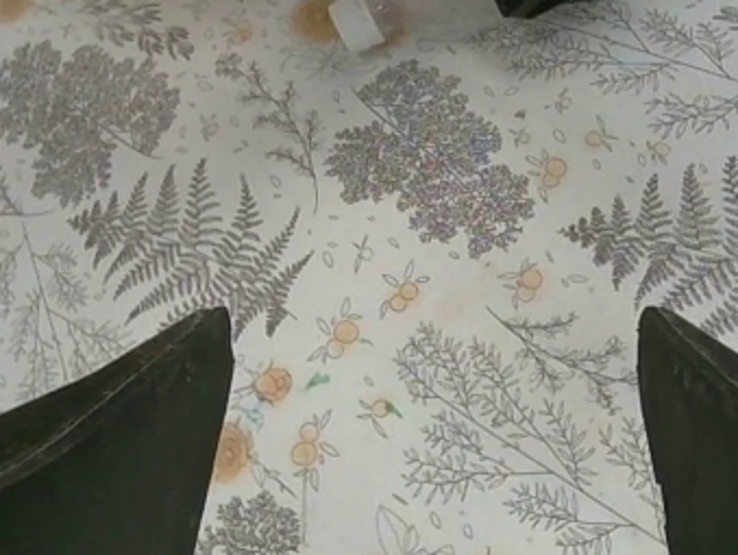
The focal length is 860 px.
### How much distance separates the camera from the spot at (218, 207)?
Approximately 47.8 centimeters.

### the camera and the spot at (501, 442) more than 20 centimeters apart? Write 1 for yes and 0 for no.
1

### Compute the depth of the spot at (14, 290) in camera coordinates.
50.4 centimeters, roughly.

